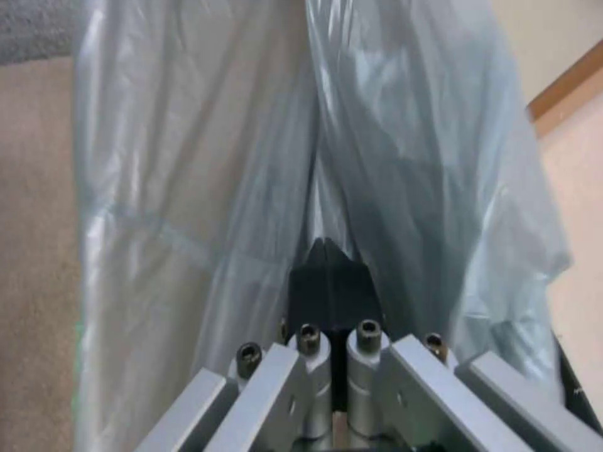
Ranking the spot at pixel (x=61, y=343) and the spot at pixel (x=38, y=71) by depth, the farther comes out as the spot at pixel (x=38, y=71).
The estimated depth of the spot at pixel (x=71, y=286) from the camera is 0.40 metres.
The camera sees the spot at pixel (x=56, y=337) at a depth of 0.37 metres.
